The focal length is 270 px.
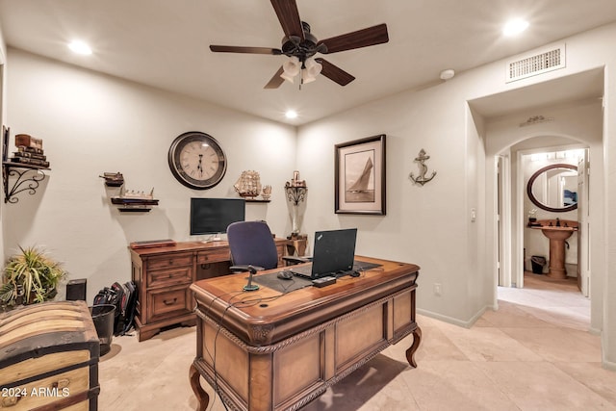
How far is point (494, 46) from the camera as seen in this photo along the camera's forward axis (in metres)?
2.52

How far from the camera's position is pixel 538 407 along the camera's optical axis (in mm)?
1805

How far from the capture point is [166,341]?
2.71 meters

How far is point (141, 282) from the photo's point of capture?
275 cm

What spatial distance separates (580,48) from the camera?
232 cm

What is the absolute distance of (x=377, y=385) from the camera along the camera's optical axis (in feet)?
6.68

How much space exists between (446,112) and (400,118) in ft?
1.81

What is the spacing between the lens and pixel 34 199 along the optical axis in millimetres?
2643

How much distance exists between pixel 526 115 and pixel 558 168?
9.73 ft

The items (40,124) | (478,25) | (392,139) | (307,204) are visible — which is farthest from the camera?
(307,204)

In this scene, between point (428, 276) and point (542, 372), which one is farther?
point (428, 276)

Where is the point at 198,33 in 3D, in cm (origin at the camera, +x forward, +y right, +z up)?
(236, -95, 150)

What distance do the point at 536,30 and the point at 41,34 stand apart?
4234 mm

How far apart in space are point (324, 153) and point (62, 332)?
371 centimetres

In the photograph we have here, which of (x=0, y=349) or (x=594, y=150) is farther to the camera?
(x=594, y=150)

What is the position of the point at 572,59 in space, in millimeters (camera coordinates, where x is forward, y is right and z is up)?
(2357, 2296, 1271)

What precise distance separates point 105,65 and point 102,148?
867mm

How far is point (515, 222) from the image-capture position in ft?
14.4

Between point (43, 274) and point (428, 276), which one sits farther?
point (428, 276)

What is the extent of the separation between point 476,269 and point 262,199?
3107 millimetres

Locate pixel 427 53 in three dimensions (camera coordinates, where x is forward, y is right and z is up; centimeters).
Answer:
(264, 117, 148)

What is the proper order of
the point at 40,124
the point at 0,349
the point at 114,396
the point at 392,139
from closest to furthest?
the point at 0,349
the point at 114,396
the point at 40,124
the point at 392,139

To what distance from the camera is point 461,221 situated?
9.89ft
